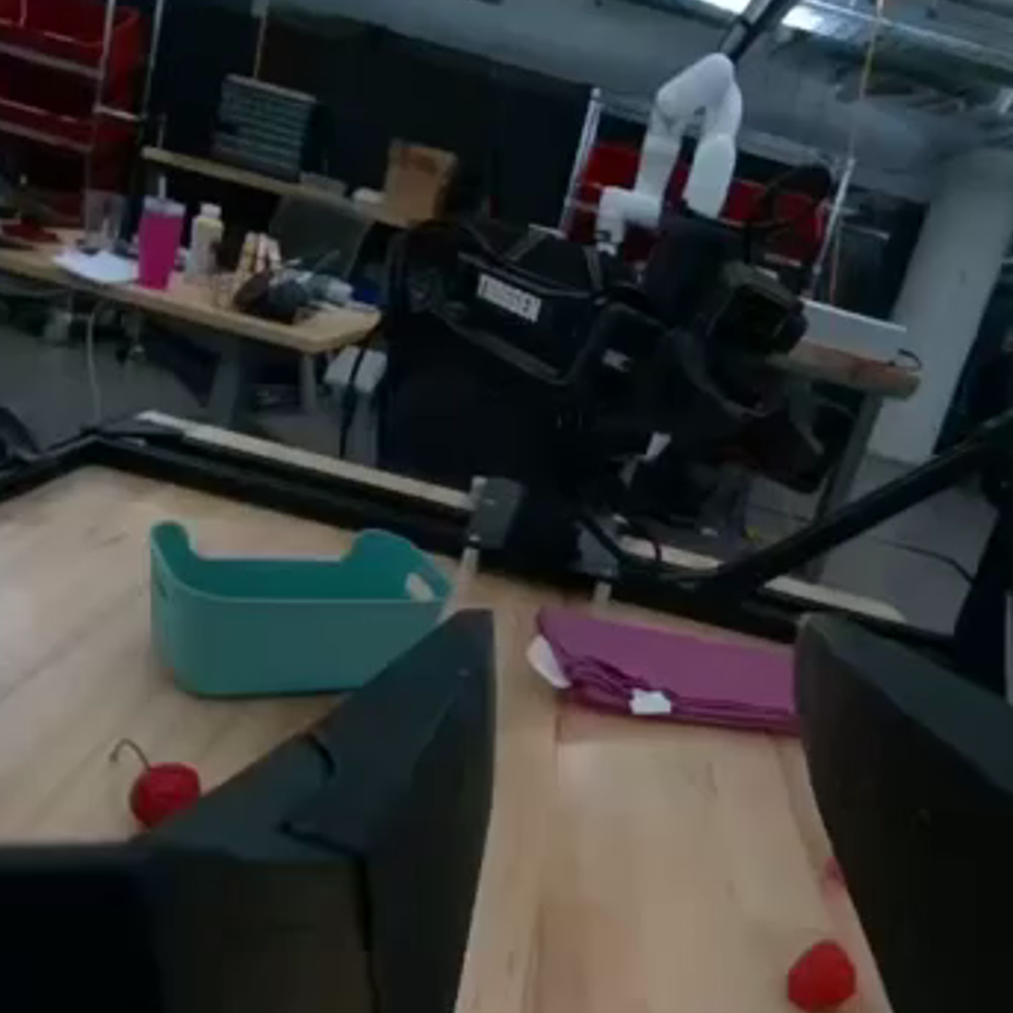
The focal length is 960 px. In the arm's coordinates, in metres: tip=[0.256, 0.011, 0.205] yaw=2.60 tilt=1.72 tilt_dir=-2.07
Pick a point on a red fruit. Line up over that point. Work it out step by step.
Red fruit: at (825, 967)
Going straight down, the gripper lands: below the image
Gap right in the image ~ 0.150 m
Gap up in the image ~ 0.232 m
Image right, in the arm's axes = (cos(yaw), sin(yaw)) = (cos(2.60), sin(2.60)) = (-0.857, 0.516)
Image up, in the arm's axes = (-sin(yaw), cos(yaw)) = (-0.516, -0.857)
Move = gap right * image right + gap up * image up = 0.150 * (-0.857, 0.516) + 0.232 * (-0.516, -0.857) = (-0.248, -0.121) m
Target = tip + move = (0.256, 0.011) + (-0.248, -0.121) = (0.008, -0.110) m
Length of the move = sqrt((-0.248)**2 + (-0.121)**2) = 0.276 m
Lined up to begin with (within 0.02 m)? 0.276 >= 0.02, so no
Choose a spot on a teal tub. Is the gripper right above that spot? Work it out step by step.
Teal tub: at (267, 624)
Going straight down, the gripper lands: below the image
Gap right in the image ~ -0.115 m
Gap up in the image ~ 0.324 m
Image right, in the arm's axes = (cos(yaw), sin(yaw)) = (cos(2.60), sin(2.60)) = (-0.857, 0.516)
Image up, in the arm's axes = (-sin(yaw), cos(yaw)) = (-0.516, -0.857)
Move = gap right * image right + gap up * image up = -0.115 * (-0.857, 0.516) + 0.324 * (-0.516, -0.857) = (-0.069, -0.337) m
Target = tip + move = (0.256, 0.011) + (-0.069, -0.337) = (0.187, -0.326) m
Length of the move = sqrt((-0.069)**2 + (-0.337)**2) = 0.344 m
Lined up (within 0.02 m)? 0.344 >= 0.02, so no
